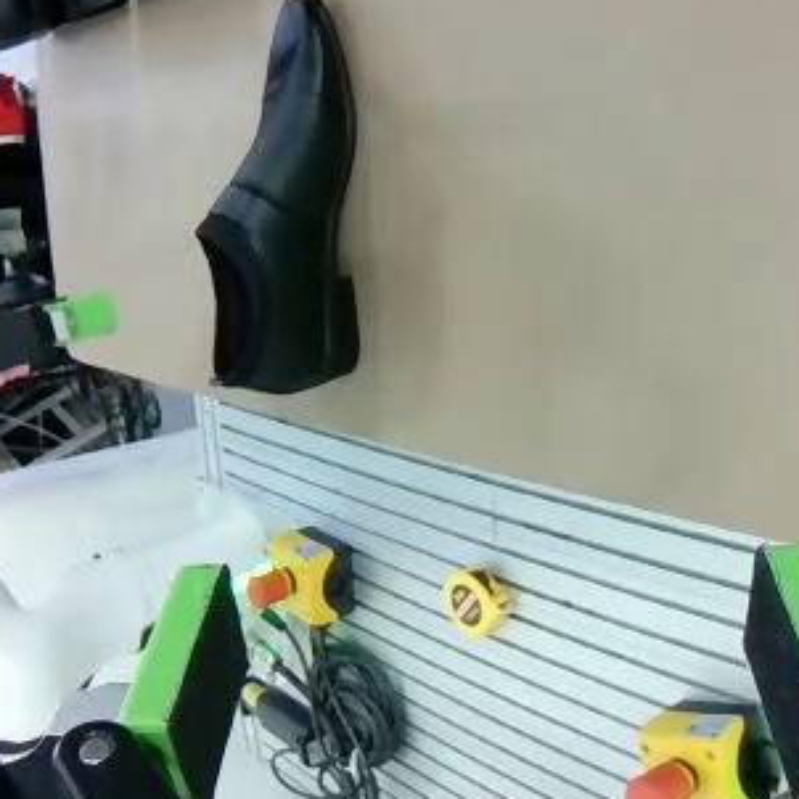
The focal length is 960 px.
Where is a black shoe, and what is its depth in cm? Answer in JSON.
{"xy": [287, 334], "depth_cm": 62.3}
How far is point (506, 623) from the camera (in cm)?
81.8
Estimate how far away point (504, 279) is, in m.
0.56
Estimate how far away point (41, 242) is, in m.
1.91
